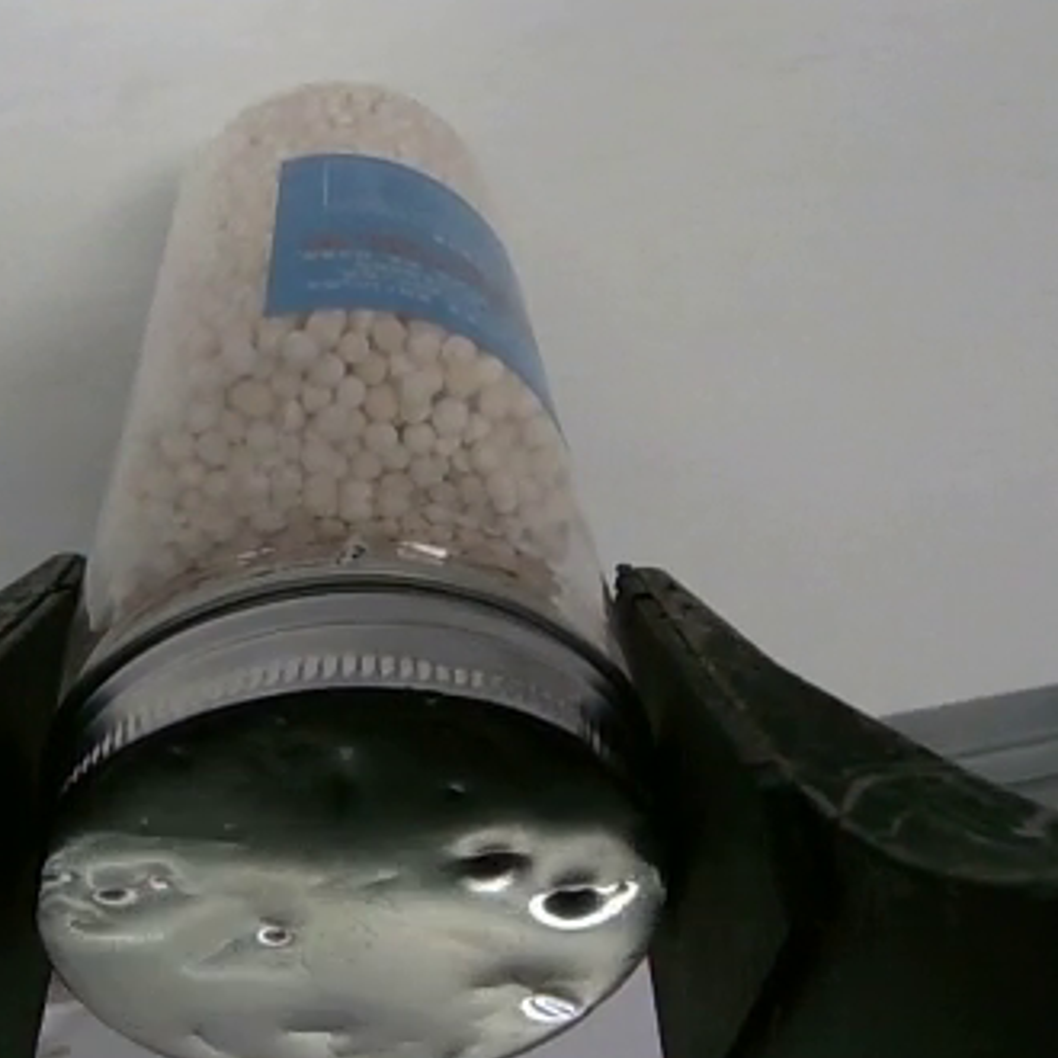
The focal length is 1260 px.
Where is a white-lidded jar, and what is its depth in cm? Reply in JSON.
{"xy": [354, 857], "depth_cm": 10.2}
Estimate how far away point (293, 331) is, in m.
0.142
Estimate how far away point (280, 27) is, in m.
0.292
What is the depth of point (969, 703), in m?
0.396
